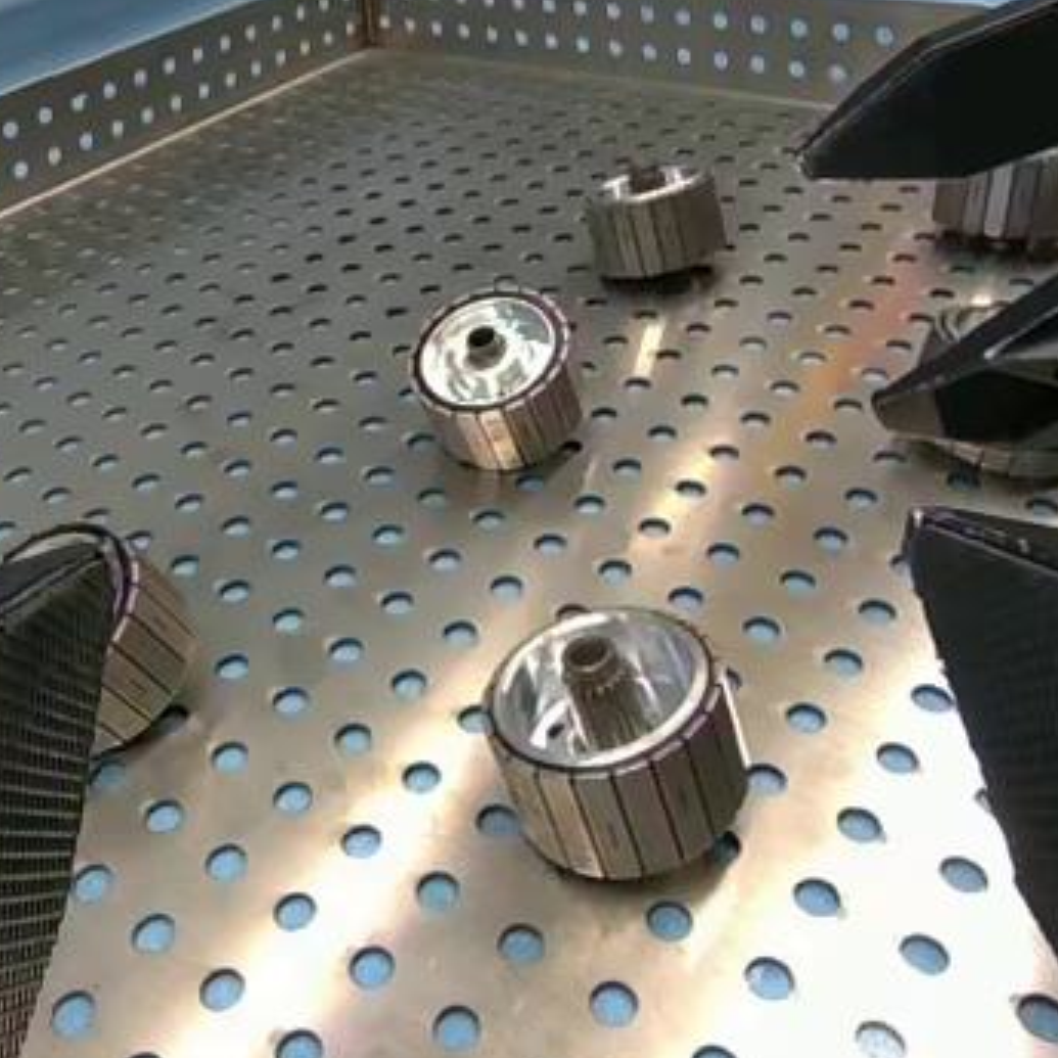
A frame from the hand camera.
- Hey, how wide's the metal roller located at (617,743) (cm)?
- About 3.4 cm
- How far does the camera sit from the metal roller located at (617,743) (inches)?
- About 6.8 in
